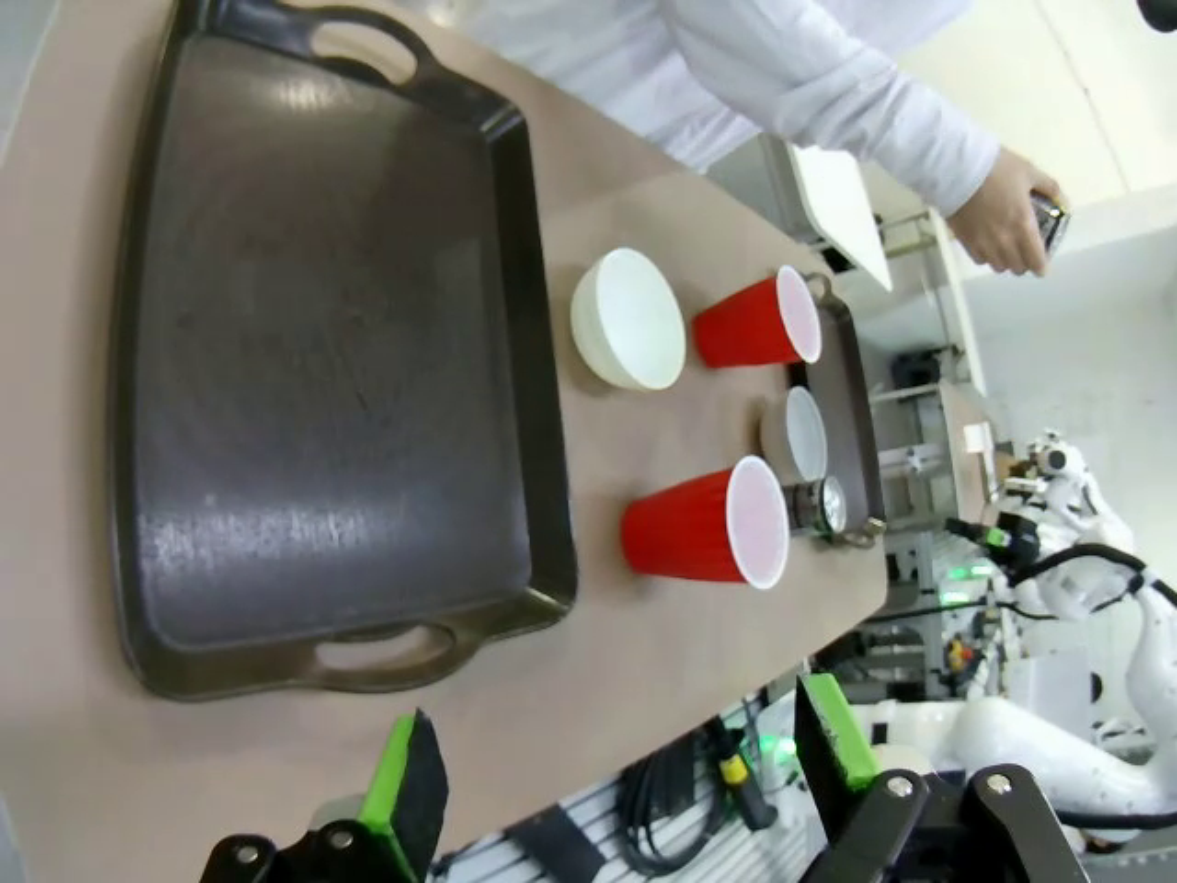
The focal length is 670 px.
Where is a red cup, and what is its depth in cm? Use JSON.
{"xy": [718, 528], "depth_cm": 45.2}
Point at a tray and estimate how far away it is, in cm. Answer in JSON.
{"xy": [337, 436], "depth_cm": 33.8}
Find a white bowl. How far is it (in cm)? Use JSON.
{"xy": [628, 317], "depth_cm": 49.3}
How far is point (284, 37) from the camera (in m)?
0.327
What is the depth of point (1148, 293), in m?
3.514
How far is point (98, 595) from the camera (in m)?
0.228
